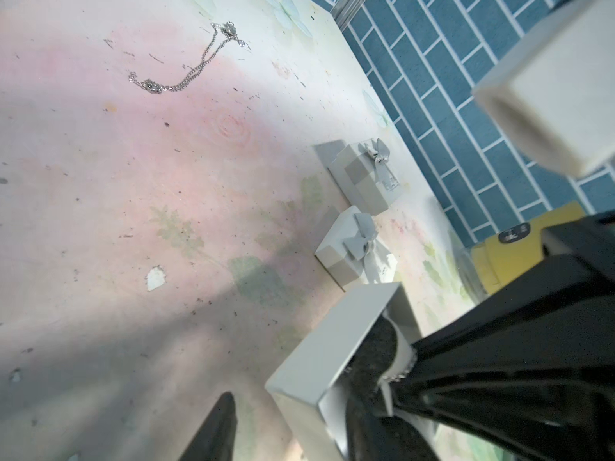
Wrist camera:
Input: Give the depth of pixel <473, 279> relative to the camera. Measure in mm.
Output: About 428 millimeters from the camera.
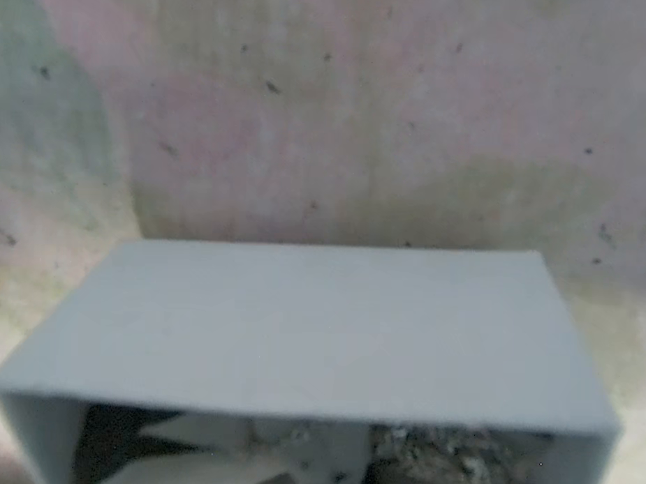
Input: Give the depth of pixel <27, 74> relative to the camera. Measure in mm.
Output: About 77 millimeters from the camera.
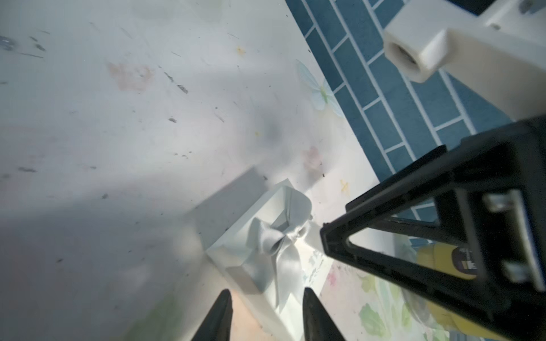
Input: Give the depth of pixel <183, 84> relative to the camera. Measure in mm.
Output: About 158 millimeters from the camera.
